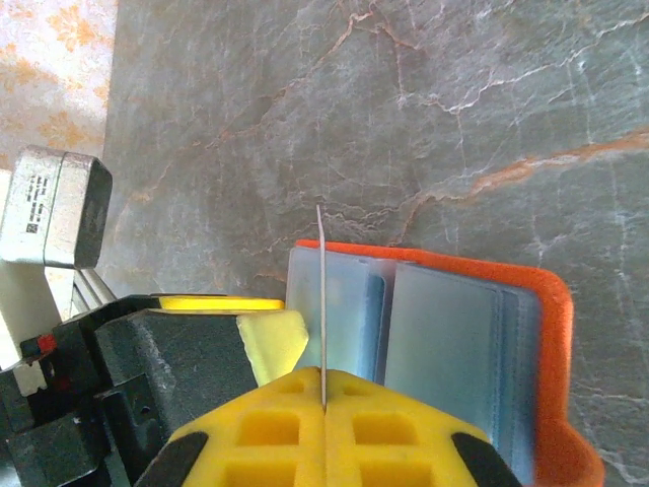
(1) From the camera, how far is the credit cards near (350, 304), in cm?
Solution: Estimated at 15.8 cm.
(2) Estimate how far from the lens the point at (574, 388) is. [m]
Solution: Approximately 0.111 m.
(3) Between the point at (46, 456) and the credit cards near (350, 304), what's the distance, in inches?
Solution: ~4.3 in
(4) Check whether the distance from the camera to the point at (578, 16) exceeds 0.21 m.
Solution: Nope
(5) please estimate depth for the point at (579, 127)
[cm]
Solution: Approximately 11.2 cm.
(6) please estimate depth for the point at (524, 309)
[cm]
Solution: Close to 10.7 cm.
